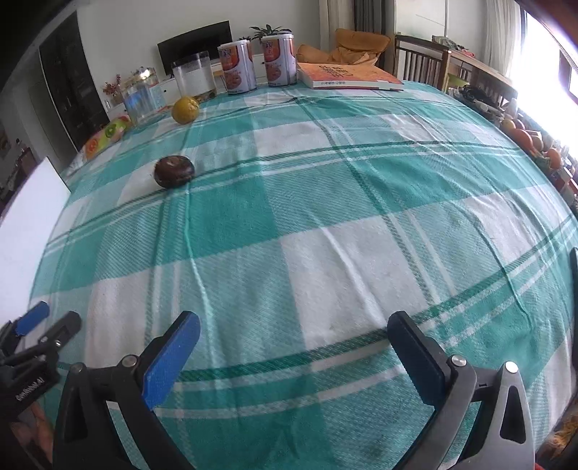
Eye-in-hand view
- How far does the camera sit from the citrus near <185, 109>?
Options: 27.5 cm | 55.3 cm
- 27.5 cm
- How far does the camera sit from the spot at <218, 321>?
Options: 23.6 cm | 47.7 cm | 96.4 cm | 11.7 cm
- 11.7 cm
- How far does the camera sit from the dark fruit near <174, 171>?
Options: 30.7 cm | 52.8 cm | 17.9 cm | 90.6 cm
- 17.9 cm
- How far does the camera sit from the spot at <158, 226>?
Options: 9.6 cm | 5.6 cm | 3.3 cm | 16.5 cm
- 16.5 cm
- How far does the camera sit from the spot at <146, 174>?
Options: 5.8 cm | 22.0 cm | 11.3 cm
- 22.0 cm
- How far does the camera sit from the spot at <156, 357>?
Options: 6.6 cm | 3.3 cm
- 6.6 cm
